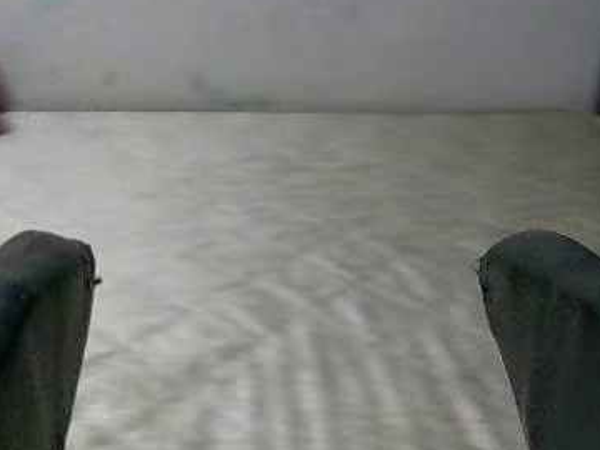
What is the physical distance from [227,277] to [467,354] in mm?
283

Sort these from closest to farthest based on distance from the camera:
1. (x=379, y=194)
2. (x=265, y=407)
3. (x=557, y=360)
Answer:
(x=557, y=360), (x=265, y=407), (x=379, y=194)

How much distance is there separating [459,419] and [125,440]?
0.298m

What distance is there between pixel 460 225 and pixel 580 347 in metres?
0.903

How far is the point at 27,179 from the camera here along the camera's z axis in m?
1.019

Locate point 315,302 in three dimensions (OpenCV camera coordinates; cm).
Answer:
(1.7, 8.8, 77.9)

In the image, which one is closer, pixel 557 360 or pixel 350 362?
pixel 557 360

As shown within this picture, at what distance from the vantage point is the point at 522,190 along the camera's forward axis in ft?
3.536

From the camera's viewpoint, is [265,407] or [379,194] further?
[379,194]

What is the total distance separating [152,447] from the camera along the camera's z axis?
57.5cm

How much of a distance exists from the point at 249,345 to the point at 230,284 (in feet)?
0.381

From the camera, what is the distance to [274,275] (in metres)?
0.823

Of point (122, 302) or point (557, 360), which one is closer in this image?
point (557, 360)

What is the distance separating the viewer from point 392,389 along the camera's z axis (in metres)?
0.662

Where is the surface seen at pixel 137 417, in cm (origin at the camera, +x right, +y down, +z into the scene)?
(-14.6, 17.3, 60.2)

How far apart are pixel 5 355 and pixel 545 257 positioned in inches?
2.69

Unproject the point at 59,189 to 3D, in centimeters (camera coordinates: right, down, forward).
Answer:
(-36.4, -5.4, 99.5)

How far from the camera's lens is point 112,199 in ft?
3.202

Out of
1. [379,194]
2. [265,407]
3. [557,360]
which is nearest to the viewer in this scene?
[557,360]

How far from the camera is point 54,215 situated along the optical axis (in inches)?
36.25

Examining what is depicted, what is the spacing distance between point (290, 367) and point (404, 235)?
1.050 feet

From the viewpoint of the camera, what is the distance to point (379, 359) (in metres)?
0.701

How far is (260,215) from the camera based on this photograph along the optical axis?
955 millimetres
